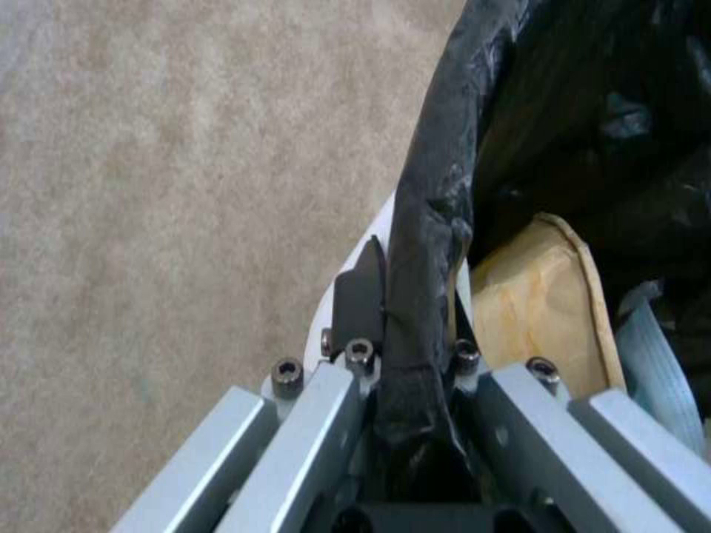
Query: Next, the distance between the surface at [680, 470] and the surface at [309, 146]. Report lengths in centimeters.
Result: 58.4 cm
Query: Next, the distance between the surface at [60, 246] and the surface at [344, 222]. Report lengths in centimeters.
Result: 36.9 cm
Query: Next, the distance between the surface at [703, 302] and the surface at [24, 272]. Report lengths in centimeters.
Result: 58.0 cm
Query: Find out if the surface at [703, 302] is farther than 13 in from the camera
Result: no
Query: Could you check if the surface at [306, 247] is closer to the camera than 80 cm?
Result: yes
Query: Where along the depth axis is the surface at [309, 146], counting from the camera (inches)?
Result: 23.8 in
